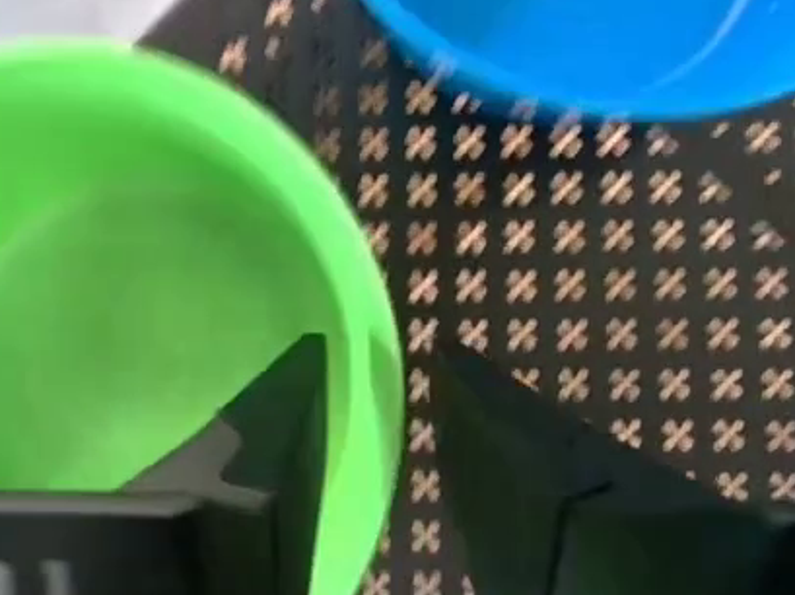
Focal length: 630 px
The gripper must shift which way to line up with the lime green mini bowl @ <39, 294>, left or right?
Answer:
left
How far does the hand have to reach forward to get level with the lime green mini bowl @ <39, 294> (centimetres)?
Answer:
4.5
